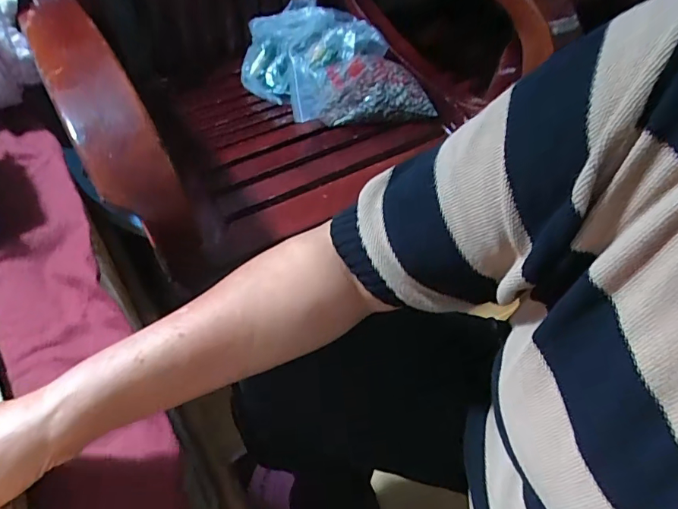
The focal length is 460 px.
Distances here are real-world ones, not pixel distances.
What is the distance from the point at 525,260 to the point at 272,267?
17.5 centimetres

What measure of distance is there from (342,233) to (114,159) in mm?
238

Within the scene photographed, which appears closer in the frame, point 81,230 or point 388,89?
point 81,230

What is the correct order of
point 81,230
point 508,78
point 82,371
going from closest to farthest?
1. point 82,371
2. point 81,230
3. point 508,78

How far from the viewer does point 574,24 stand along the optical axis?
62.6 cm

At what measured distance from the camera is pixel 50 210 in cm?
48.3

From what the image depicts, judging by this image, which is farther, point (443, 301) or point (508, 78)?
point (508, 78)

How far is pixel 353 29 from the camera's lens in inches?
30.29

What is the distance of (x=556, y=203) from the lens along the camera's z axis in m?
0.241

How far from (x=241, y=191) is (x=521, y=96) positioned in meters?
0.463

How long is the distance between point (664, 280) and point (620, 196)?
0.042m

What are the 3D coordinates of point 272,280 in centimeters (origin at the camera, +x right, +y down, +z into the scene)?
(-4.8, 1.9, 33.6)

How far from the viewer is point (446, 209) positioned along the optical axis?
0.945ft

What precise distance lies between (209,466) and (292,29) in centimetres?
68.5

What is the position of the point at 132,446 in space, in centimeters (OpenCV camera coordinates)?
(-16.6, 15.4, 37.4)

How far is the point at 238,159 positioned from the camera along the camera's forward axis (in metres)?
0.710

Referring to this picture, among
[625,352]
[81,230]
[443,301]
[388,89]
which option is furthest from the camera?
[388,89]

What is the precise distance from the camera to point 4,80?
557 mm

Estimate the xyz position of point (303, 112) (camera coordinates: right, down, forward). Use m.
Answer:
(-0.055, -0.220, 0.716)

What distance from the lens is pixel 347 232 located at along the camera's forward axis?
1.136ft

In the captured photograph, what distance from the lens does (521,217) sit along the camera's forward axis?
25.8 centimetres

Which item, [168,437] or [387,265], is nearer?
[387,265]

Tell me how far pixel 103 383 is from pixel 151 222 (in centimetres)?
21.4
